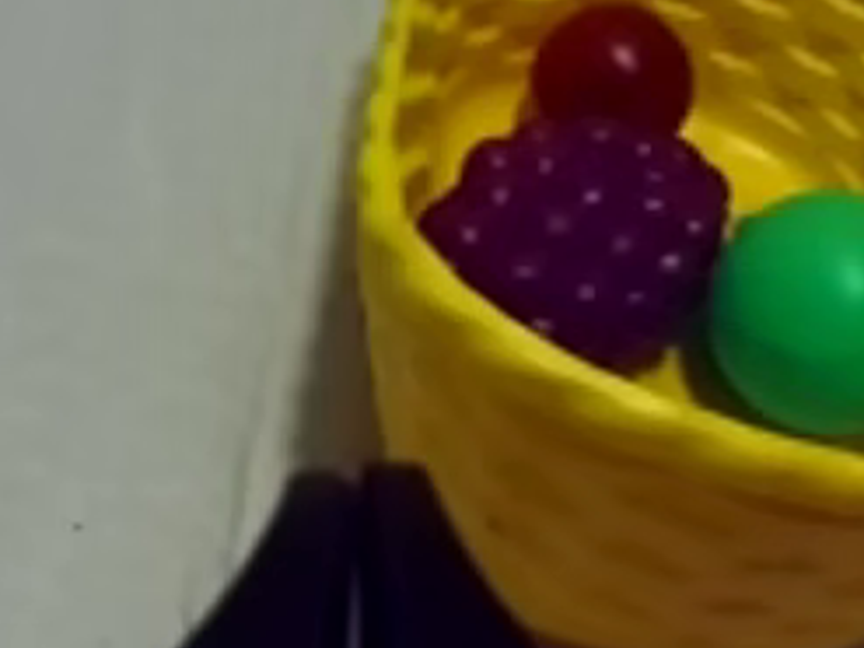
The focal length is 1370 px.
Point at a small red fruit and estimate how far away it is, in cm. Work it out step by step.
Location: (610, 61)
Opposite edges: (537, 56), (690, 72)
Size in pixels = √((690 - 537)² + (72 - 56)²) = 154 px
Real size ≈ 4.5 cm
Distance from the camera = focal length × real size / size in pixels = 1370 × 4.5 / 154 = 40.0 cm
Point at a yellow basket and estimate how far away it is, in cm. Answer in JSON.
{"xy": [694, 541], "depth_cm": 23.6}
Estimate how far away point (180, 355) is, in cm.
33.3
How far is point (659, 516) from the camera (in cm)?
23.2
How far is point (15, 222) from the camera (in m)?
0.350
